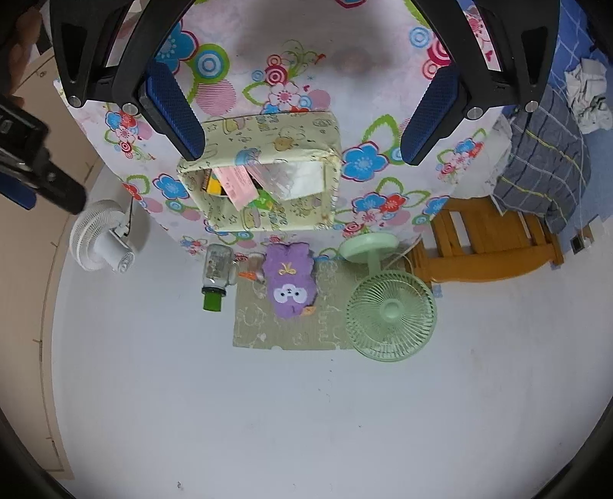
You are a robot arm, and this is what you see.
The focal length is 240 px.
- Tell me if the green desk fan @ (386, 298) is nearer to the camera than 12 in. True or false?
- false
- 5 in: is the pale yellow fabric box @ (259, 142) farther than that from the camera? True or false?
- true
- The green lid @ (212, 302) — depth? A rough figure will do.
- Roughly 23 in from the viewpoint.
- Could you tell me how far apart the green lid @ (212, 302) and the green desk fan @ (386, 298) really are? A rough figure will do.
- I'd say 17 in.
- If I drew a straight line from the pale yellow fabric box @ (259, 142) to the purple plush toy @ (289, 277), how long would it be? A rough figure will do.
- Approximately 17 in.
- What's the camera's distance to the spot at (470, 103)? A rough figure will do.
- Around 2 in.
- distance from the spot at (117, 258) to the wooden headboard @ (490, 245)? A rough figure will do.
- Just about 54 in.
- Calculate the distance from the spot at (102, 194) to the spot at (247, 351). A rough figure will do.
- About 48 in.
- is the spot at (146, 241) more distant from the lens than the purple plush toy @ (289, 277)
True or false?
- true
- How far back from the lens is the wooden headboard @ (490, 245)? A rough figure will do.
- About 28 in from the camera.
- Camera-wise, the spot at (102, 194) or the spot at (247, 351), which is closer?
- The spot at (247, 351) is closer to the camera.
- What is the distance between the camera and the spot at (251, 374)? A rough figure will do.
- 24 in, roughly.
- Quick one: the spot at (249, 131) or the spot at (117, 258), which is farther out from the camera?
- The spot at (117, 258), it's more distant.
